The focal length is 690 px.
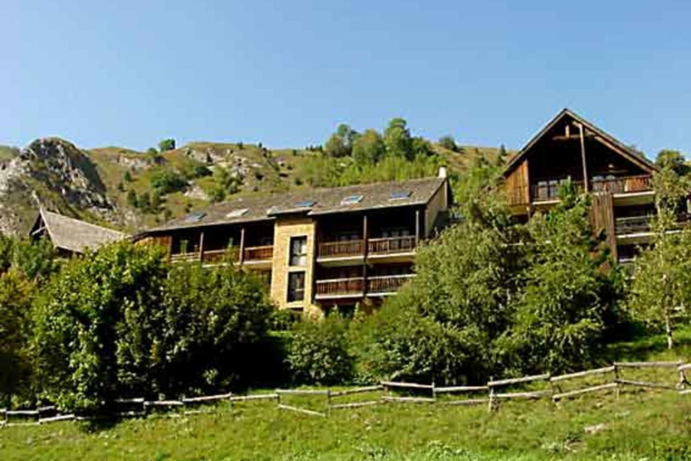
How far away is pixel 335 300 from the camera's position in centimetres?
3831

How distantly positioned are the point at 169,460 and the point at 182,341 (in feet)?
20.9

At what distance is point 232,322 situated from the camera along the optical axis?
2623cm

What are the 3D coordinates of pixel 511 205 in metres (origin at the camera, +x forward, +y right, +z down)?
(37.78, 9.03, -1.38)

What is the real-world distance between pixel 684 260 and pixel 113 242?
2231 cm

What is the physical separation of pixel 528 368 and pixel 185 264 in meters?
14.5

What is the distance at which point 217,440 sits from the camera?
20500mm

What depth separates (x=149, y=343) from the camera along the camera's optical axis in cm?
2573

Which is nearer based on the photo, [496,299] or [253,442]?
[253,442]

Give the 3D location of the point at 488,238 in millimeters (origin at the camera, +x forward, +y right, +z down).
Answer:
(25703, 5286, 300)

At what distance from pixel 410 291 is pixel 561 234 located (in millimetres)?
6173

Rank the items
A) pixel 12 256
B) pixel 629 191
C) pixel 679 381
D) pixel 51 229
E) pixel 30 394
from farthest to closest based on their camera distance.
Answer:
pixel 51 229 → pixel 12 256 → pixel 629 191 → pixel 30 394 → pixel 679 381

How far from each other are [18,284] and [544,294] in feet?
72.1

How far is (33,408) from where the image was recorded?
2780 cm

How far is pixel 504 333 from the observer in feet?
77.4

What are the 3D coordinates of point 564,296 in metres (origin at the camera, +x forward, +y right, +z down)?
(23.77, 7.51, 2.27)

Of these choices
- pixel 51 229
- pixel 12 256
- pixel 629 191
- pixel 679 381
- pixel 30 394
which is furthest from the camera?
pixel 51 229

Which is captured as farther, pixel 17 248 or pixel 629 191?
pixel 17 248

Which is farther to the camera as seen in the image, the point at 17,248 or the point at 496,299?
the point at 17,248

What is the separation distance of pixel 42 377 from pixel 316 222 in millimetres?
18267

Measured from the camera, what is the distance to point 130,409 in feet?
83.0

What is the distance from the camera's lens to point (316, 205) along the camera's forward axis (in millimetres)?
42031

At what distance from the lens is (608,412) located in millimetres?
18141
